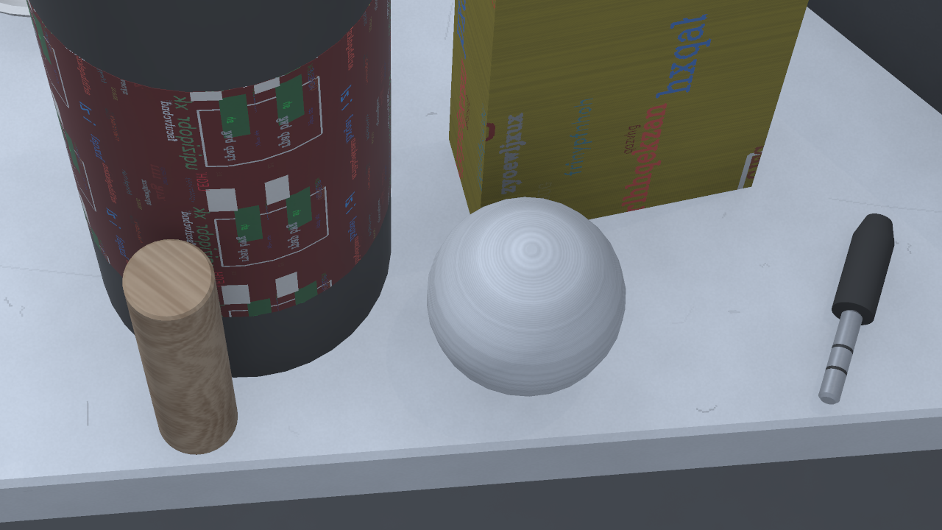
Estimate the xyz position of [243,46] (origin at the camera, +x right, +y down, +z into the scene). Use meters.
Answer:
(-0.050, -0.048, 0.455)

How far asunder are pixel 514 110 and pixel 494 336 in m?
0.06

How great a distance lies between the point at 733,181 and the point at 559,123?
81 mm

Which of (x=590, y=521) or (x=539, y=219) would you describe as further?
(x=590, y=521)

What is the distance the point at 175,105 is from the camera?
18.63 inches

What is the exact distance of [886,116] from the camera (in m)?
0.65

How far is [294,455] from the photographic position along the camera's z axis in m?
0.59

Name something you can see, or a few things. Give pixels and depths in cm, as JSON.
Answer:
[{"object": "cylinder", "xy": [182, 344], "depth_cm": 52.8}, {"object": "ball", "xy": [526, 297], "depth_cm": 56.0}]

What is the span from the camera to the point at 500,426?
23.64 inches

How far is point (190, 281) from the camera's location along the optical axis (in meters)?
0.52

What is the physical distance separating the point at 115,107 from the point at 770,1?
0.585 ft

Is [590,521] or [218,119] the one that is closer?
[218,119]

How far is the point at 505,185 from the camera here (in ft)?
1.97

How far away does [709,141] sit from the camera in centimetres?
60.7

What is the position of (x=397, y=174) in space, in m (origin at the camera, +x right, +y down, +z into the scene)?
(-0.023, -0.028, 0.639)

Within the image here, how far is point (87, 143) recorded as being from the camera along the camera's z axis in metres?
0.51

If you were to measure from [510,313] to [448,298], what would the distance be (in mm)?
20
